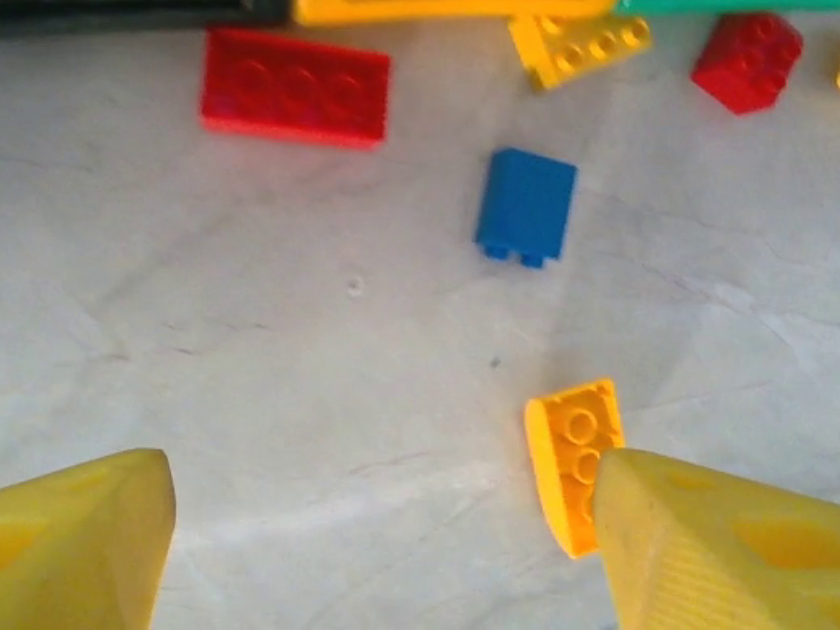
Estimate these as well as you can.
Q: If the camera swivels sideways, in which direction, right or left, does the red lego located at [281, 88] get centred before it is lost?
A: left
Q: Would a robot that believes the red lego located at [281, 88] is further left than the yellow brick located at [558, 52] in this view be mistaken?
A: no
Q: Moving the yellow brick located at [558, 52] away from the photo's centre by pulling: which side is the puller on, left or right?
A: right
